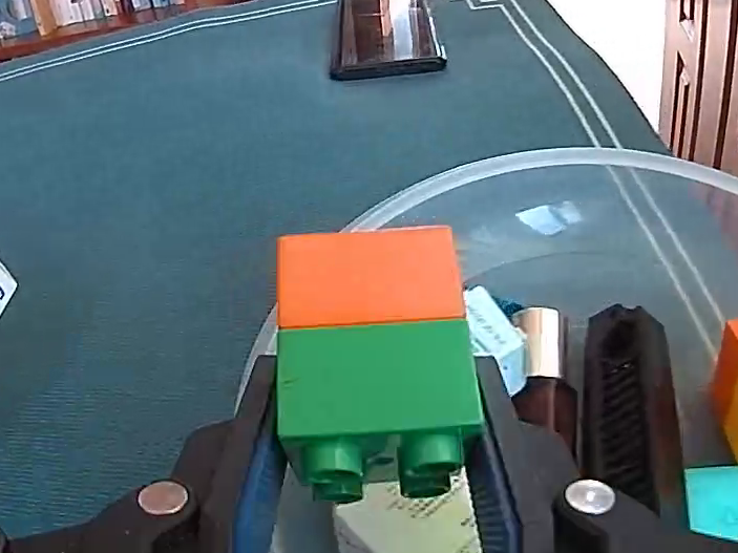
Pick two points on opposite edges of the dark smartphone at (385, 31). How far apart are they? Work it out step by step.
Actual size ≈ 7.3 cm
Endpoints: (335, 37), (434, 26)
Apparent size = sqrt((434 - 335)^2 + (37 - 26)^2) = 100 px
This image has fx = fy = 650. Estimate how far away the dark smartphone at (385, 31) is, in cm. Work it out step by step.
Depth = focal length * actual size / apparent size = 650 * 7.3 / 100 = 47.5 cm
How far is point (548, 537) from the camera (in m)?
0.07
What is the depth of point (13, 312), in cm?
29.2
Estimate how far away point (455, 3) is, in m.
0.52
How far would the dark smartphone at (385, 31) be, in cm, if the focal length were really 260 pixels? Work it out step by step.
Depth = focal length * actual size / apparent size = 260 * 7.3 / 100 = 19.0 cm
